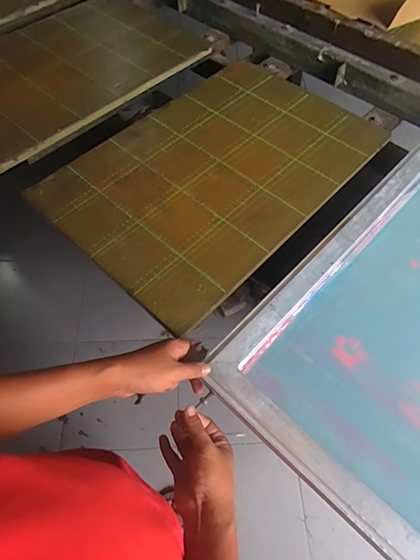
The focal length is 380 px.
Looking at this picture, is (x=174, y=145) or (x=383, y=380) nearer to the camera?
(x=383, y=380)

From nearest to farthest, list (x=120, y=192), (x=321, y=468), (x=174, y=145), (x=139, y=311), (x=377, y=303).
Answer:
(x=321, y=468) < (x=377, y=303) < (x=120, y=192) < (x=174, y=145) < (x=139, y=311)

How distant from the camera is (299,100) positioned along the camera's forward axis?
2.655 ft

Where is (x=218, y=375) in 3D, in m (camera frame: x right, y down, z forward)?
(0.011, 0.121, 0.481)

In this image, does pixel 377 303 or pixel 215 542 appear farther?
pixel 377 303

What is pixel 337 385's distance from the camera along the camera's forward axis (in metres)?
0.503

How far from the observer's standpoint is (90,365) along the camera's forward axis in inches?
16.40

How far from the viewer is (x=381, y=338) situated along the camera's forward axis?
53.1cm

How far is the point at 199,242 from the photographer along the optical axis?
621 millimetres

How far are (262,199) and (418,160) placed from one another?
290 mm

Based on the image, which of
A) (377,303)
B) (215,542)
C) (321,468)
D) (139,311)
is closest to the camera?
(215,542)

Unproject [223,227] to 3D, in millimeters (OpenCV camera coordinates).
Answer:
(23, -88, 638)

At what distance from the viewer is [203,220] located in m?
0.640

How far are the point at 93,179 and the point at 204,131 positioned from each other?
9.56 inches

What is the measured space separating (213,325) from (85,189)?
33.1 cm

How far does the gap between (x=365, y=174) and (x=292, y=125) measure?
0.180 metres

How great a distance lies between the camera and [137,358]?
0.439m

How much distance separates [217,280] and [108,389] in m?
0.237

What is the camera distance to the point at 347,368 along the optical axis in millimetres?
513

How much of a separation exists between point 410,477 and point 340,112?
2.188ft

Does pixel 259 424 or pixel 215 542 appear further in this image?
pixel 259 424

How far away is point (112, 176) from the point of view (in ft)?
2.276

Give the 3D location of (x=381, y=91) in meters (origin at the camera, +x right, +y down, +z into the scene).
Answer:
(0.363, -0.400, 0.807)
